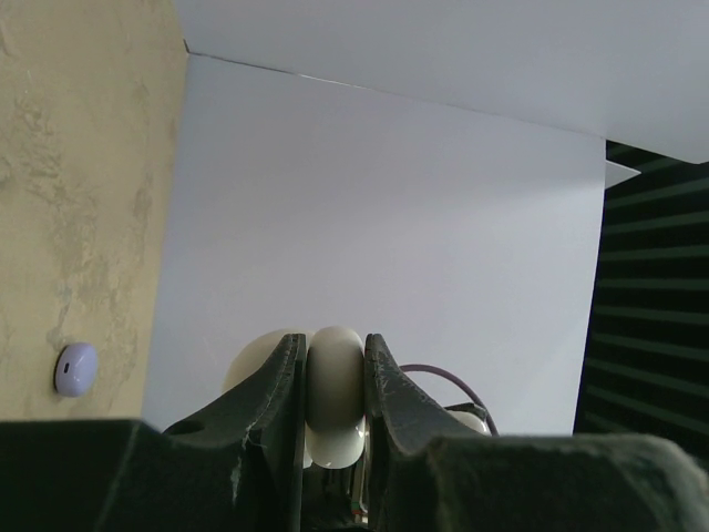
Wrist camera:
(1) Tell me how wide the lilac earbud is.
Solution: 0.037 meters
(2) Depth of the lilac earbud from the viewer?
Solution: 0.382 meters
